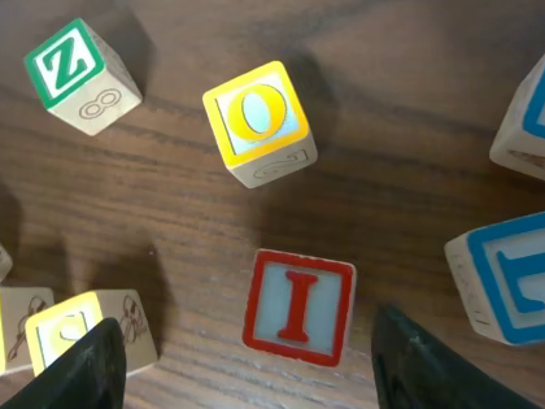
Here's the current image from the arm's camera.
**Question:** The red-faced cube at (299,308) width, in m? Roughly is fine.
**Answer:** 0.03 m.

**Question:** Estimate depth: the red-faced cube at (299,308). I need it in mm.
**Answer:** 121 mm.

